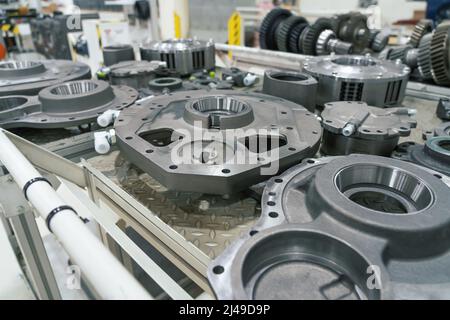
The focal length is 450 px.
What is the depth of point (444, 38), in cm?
122.3
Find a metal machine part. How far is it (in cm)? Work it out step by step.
Pixel: (215, 138)
Edge pixels: (117, 140), (319, 136)
Apparent size = sqrt((319 - 117)**2 + (140 - 136)**2) = 202 px
Physical size ~ 39.3 cm
Depth = focal length * physical size / apparent size = 450 * 39.3 / 202 = 87.5 cm
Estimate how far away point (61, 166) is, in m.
0.91
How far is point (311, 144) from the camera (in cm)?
84.7
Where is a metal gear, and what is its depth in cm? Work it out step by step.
Pixel: (271, 27)
Edge pixels: (262, 48), (280, 8)
Apparent size = sqrt((280 - 262)**2 + (48 - 8)**2) = 44 px
Physical size ~ 19.6 cm
Depth = focal length * physical size / apparent size = 450 * 19.6 / 44 = 200.5 cm
